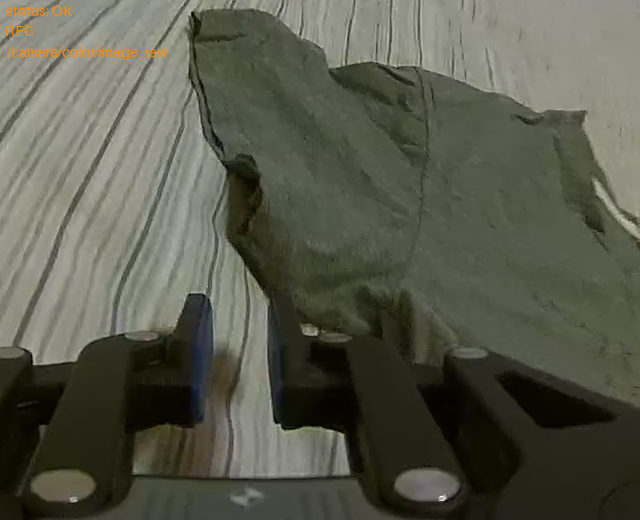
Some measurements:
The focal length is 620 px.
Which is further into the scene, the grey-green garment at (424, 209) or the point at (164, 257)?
grey-green garment at (424, 209)
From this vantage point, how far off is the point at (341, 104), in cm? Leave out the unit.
30.8
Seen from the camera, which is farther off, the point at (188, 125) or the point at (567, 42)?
point at (567, 42)
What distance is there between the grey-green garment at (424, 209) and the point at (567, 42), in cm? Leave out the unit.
46.6
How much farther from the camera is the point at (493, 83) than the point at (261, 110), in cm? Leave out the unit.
18.3
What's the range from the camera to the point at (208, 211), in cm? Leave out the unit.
21.6
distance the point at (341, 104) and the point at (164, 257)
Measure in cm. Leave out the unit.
15.1
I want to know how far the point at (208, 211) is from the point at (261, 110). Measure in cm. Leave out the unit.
6.9
